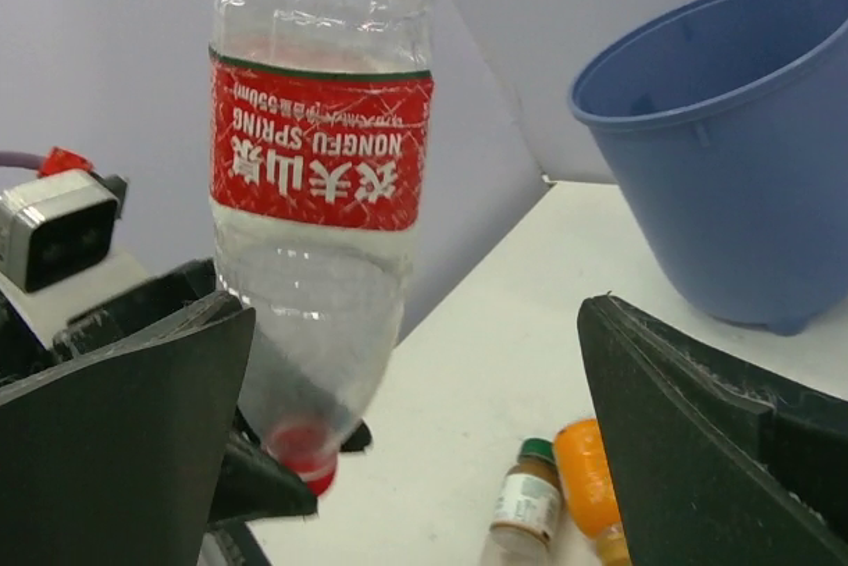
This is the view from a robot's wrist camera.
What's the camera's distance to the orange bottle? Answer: 50.3 cm
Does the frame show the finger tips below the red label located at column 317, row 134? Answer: yep
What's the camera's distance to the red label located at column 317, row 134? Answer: 17.0 cm
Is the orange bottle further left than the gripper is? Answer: nope
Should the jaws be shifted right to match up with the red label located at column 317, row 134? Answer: nope
